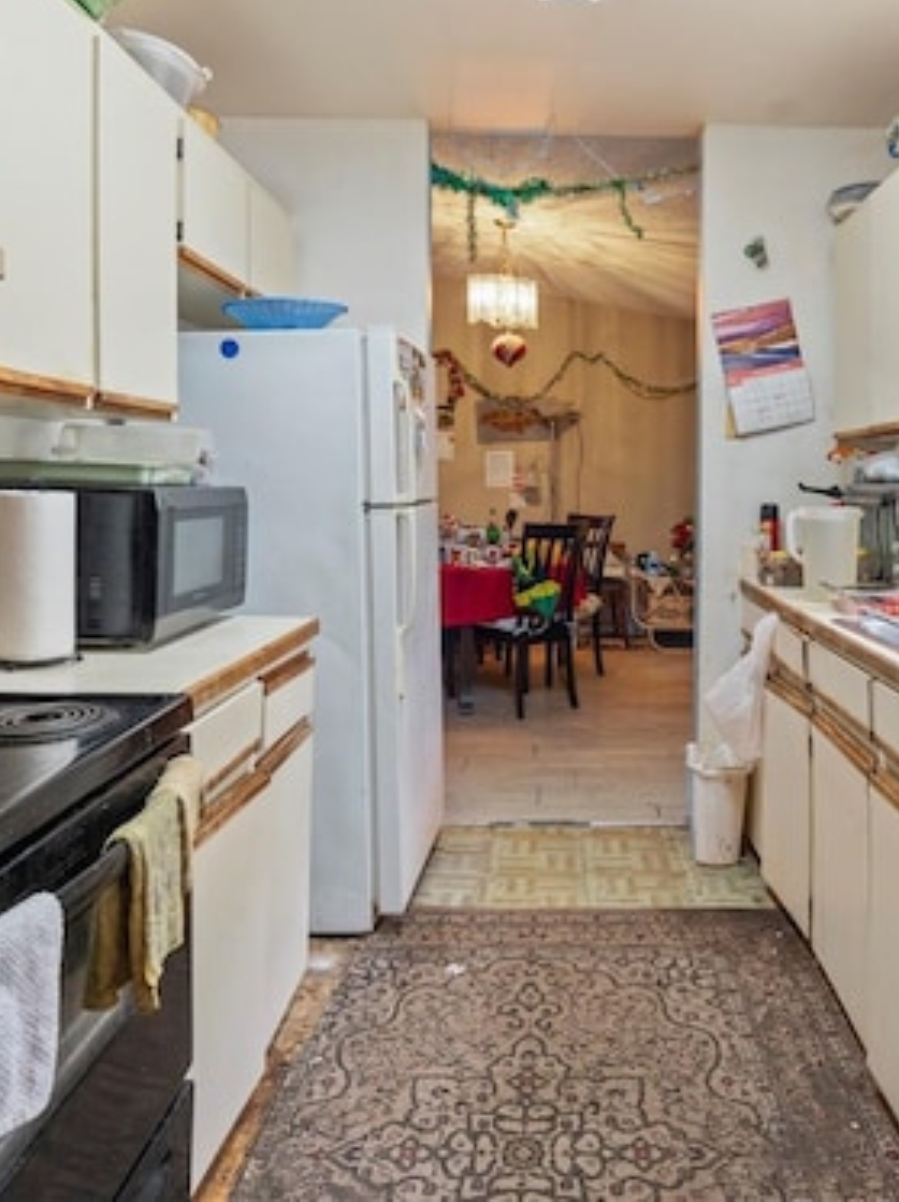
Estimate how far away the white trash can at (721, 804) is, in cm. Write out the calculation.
Endpoints: (717, 751), (717, 866)
Actual span ~ 36.3 cm
Span in pixels = 866 - 751 = 115 px
Focal length ~ 930 px
Depth = focal length * actual span / span in pixels = 930 * 36.3 / 115 = 293.6 cm
